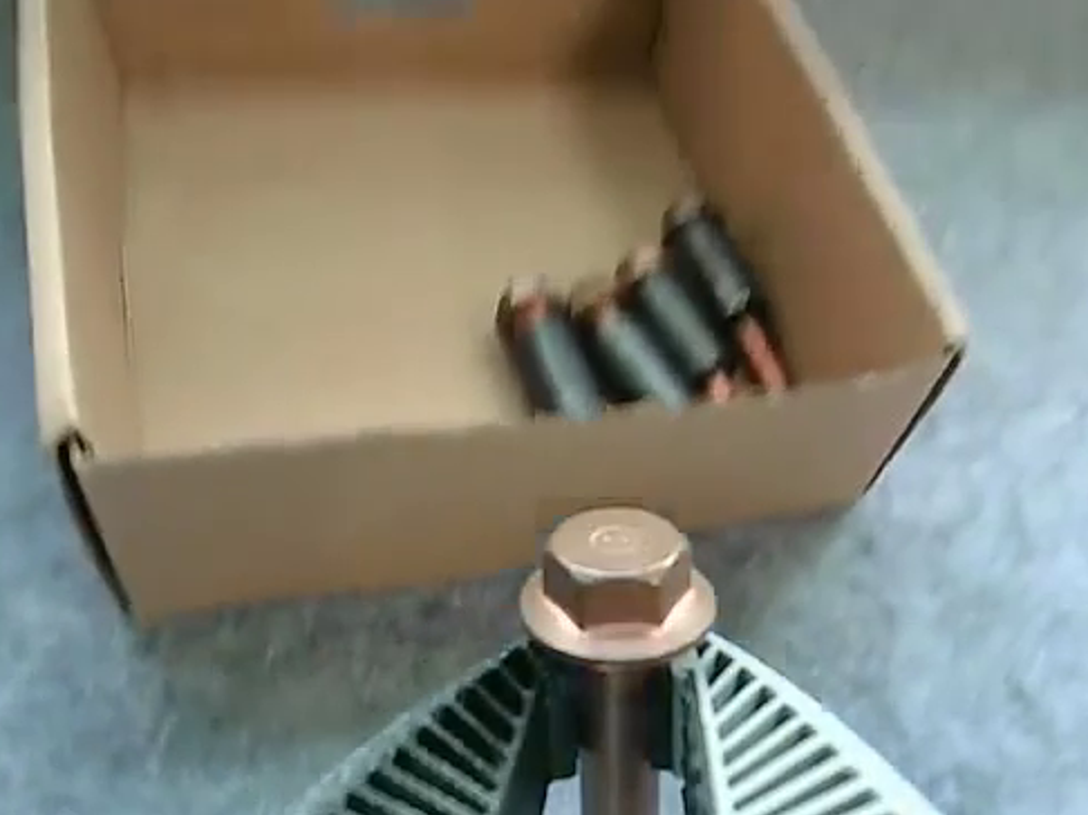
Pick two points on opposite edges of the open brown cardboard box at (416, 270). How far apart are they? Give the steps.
Actual span ≈ 17.9 cm
Opposite edges: (30, 295), (921, 239)
Span in the image = √((921 - 30)² + (295 - 239)²) = 893 px
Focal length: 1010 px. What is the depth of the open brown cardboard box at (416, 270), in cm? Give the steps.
Depth = focal length × actual span / span in the image = 1010 × 17.9 / 893 = 20.2 cm
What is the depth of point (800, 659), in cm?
24.3
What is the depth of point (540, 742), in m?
0.11
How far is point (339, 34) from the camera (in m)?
0.29
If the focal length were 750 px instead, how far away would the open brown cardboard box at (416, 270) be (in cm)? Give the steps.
Depth = focal length × actual span / span in the image = 750 × 17.9 / 893 = 15.0 cm
